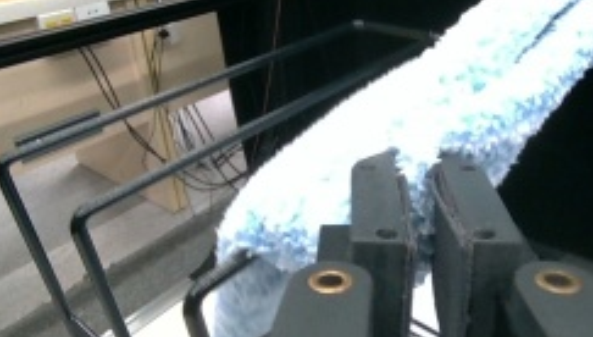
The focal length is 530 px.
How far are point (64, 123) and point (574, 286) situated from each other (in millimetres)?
1445

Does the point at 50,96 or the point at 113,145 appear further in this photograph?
the point at 113,145

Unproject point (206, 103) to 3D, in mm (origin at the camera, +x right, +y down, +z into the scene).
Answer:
(-285, -209, 1750)

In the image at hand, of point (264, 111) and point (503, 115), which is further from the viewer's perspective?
point (264, 111)

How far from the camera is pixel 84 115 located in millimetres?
1401

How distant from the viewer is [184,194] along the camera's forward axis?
172.2 cm

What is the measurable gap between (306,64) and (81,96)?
1.851 ft

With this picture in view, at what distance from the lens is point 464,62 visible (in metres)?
0.111

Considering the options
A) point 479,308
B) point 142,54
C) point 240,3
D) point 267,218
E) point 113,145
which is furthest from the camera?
point 113,145

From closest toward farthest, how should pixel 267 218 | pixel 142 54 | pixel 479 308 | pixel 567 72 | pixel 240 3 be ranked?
pixel 479 308 → pixel 267 218 → pixel 567 72 → pixel 240 3 → pixel 142 54

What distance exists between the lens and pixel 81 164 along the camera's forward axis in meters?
2.021

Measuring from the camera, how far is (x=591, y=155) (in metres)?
1.168

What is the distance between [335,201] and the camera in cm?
9.4

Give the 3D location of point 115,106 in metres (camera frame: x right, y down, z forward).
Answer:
(-0.464, -0.163, 1.437)

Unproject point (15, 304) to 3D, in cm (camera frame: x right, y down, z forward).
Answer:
(-69.9, 34.1, 141.0)

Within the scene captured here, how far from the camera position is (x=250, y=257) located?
9.4 centimetres

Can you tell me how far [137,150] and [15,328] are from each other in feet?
1.918

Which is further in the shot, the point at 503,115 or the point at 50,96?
the point at 50,96

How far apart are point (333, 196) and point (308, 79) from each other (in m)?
1.329

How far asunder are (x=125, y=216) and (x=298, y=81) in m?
0.713

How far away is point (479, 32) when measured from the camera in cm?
12.4

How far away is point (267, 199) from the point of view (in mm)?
95

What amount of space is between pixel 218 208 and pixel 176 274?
0.298m
